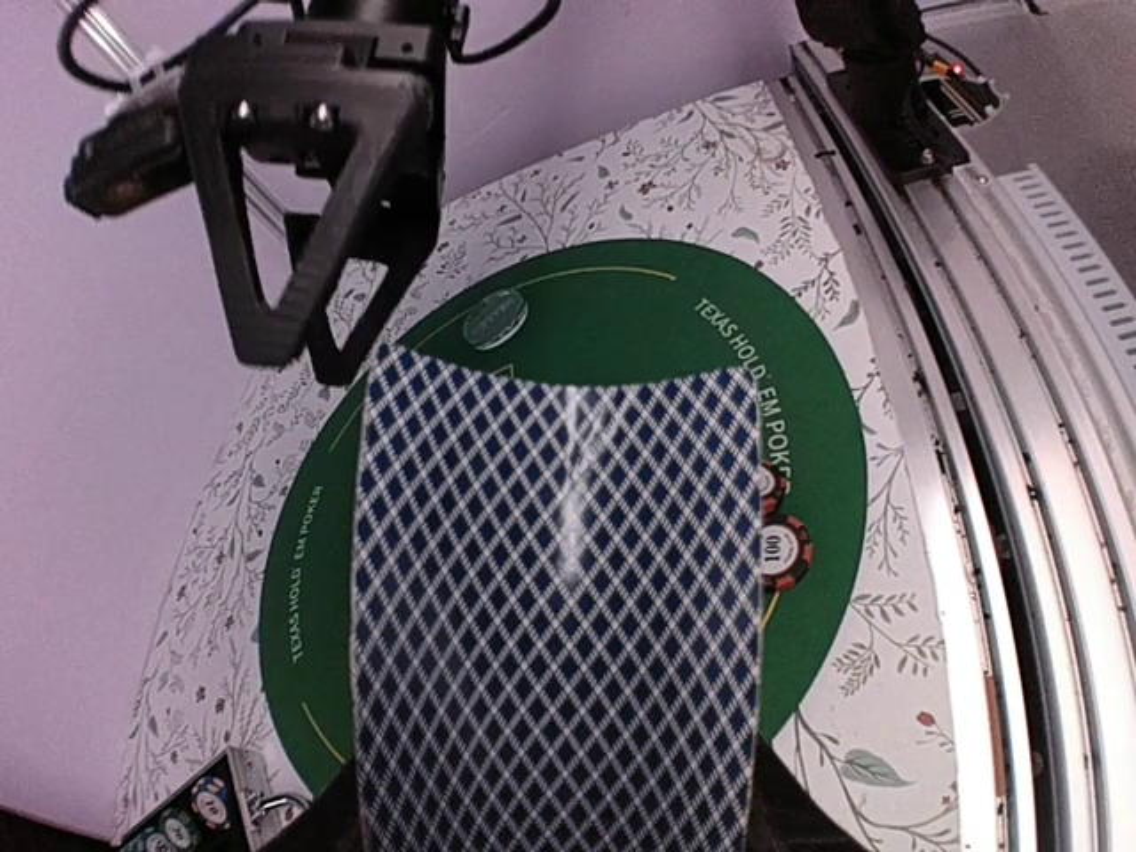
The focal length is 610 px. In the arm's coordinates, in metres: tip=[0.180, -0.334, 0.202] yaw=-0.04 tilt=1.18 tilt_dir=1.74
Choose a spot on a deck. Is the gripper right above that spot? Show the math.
Deck: pixel (560, 604)
Going straight down, the gripper lands at: (565, 724)
Error right in the image ≈ 0.016 m
Error up in the image ≈ 0.009 m
Image right, in the arm's axes = (cos(yaw), sin(yaw)) = (cos(-0.04), sin(-0.04)) = (0.999, -0.040)
Image up, in the arm's axes = (-sin(yaw), cos(yaw)) = (0.040, 0.999)
Move = error right * image right + error up * image up = 0.016 * (0.999, -0.040) + 0.009 * (0.040, 0.999) = (0.016, 0.008) m
New position = tip + move = (0.180, -0.334) + (0.016, 0.008) = (0.196, -0.326) m
Distance to move = sqrt(0.016^2 + 0.008^2) = 0.018 m
Lined up (within 0.02 m)? 0.018 < 0.02, so yes
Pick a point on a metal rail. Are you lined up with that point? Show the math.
Metal rail: pixel (994, 444)
Going straight down, the gripper lands at: (565, 724)
Error right in the image ≈ 0.150 m
Error up in the image ≈ 0.132 m
Image right, in the arm's axes = (cos(yaw), sin(yaw)) = (cos(-0.04), sin(-0.04)) = (0.999, -0.040)
Image up, in the arm's axes = (-sin(yaw), cos(yaw)) = (0.040, 0.999)
Move = error right * image right + error up * image up = 0.150 * (0.999, -0.040) + 0.132 * (0.040, 0.999) = (0.155, 0.126) m
New position = tip + move = (0.180, -0.334) + (0.155, 0.126) = (0.335, -0.208) m
Distance to move = sqrt(0.155^2 + 0.126^2) = 0.200 m
Lined up (within 0.02 m)? 0.200 >= 0.02, so no
